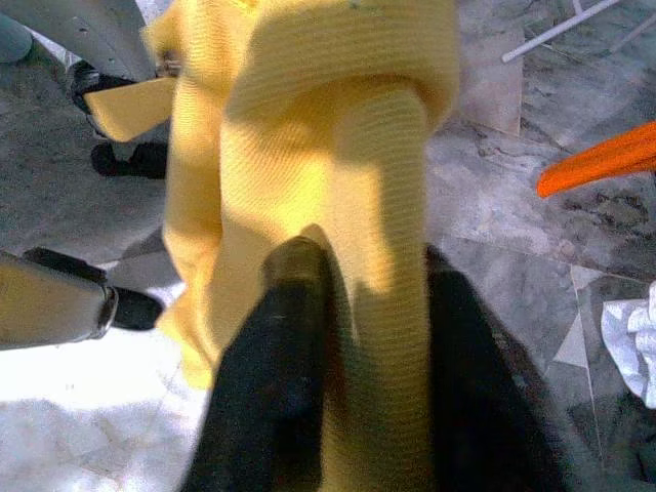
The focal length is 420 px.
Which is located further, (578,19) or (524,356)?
(578,19)

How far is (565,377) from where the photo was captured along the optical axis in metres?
0.909

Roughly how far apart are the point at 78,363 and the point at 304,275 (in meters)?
0.737

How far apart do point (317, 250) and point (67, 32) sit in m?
0.360

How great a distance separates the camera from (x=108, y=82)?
0.405 m

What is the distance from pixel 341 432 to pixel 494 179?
3.182ft

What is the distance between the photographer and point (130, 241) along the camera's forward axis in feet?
2.338

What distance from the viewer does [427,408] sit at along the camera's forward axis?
61mm

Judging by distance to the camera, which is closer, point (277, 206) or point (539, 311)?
point (277, 206)

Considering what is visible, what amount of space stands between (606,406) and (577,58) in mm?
865

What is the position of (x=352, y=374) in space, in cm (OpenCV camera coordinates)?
(0.4, 2.2, 6.7)

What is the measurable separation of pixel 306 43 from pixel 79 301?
1.314 feet

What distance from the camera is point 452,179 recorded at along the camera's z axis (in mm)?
914

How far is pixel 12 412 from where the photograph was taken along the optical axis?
63.3 cm

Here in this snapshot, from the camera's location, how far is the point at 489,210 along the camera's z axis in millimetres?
928

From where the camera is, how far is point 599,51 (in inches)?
43.72

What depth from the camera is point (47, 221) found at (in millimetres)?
688

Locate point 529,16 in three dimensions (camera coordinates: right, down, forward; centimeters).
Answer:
(51.6, -57.4, 105.6)

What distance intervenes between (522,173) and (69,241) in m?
0.947

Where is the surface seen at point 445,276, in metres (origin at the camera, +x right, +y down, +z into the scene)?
(0.021, 0.006, 0.073)

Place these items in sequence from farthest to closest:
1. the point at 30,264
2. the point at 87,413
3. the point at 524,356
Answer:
the point at 87,413
the point at 30,264
the point at 524,356

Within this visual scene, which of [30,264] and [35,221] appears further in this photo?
[35,221]

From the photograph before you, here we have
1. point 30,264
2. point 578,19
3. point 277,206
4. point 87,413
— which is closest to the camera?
point 277,206
